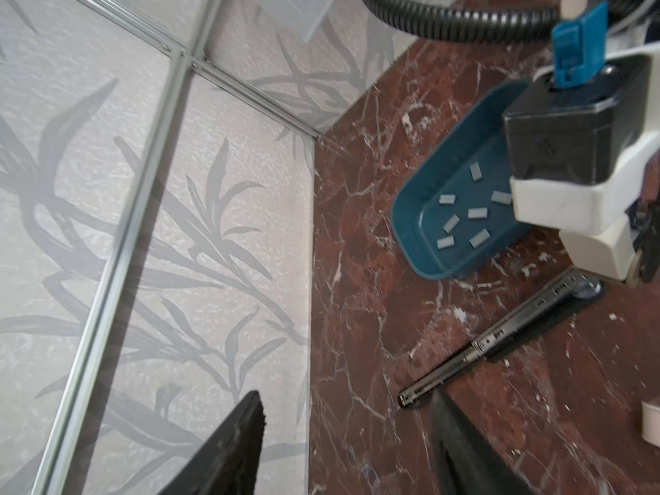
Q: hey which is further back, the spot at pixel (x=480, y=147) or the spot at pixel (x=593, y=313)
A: spot at pixel (x=480, y=147)
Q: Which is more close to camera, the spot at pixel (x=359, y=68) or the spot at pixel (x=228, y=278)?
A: spot at pixel (x=228, y=278)
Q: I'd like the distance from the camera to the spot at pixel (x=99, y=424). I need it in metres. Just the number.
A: 0.439
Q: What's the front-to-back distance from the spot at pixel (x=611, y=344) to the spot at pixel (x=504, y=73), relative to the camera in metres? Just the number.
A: 0.156
